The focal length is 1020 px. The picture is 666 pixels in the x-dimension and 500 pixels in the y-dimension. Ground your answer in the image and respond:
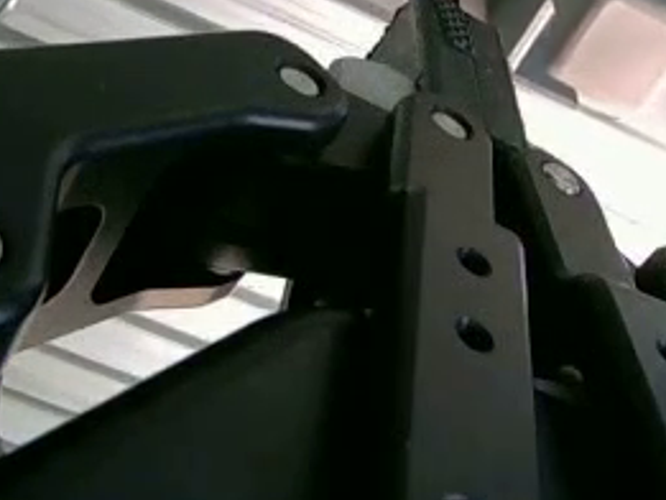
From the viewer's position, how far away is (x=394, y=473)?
7.1 centimetres

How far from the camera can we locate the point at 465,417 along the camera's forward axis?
0.078 m

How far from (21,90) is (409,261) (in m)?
0.039

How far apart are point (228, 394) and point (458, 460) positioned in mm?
19

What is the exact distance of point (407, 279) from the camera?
0.298 feet

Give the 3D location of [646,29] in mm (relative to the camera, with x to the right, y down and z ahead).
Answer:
(71, -49, 221)

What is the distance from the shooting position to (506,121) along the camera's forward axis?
137 mm

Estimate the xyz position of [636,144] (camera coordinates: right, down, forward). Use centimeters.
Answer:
(12.5, -4.3, 40.9)

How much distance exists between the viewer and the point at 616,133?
0.406m

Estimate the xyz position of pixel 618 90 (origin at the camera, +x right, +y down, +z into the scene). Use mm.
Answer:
(67, -37, 232)

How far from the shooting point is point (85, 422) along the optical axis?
0.243 feet

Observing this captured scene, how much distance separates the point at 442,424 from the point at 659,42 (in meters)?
0.172

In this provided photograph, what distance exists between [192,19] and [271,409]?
1.076 feet

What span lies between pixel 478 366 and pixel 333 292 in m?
0.035

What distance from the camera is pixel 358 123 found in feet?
0.408

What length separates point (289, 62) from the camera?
119 mm

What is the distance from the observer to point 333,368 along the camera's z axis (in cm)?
8.8
